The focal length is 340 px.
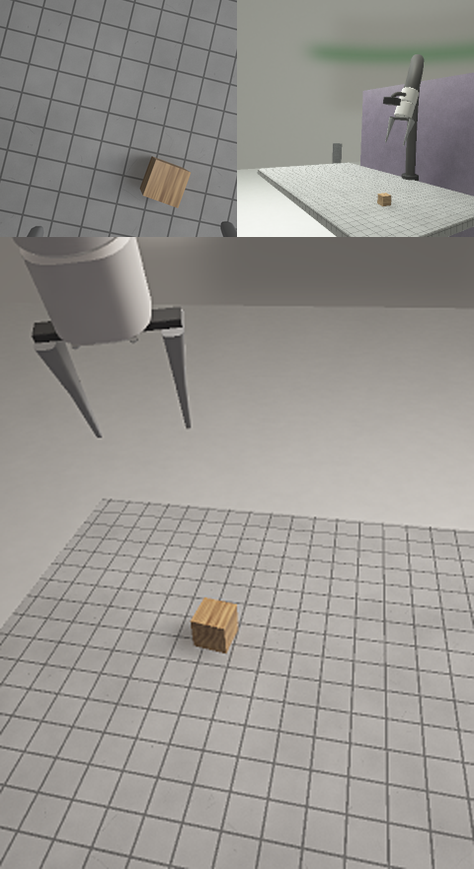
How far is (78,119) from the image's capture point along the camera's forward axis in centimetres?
33.5

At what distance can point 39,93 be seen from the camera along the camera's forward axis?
13.18 inches

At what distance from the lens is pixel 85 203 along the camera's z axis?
33.4 centimetres

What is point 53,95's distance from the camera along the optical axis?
335 mm

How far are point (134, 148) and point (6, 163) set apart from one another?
0.124 m

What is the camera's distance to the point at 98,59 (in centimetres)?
33.7

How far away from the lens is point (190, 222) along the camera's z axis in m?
0.336

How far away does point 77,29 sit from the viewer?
337 millimetres

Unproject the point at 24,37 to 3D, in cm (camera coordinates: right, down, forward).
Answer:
(-9.1, -7.9, 33.5)

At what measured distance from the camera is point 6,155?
0.333 m

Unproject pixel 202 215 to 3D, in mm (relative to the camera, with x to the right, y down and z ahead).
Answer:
(85, 97, 336)

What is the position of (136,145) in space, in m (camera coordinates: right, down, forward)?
(0.018, 0.027, 0.336)

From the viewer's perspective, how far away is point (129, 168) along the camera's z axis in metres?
0.335
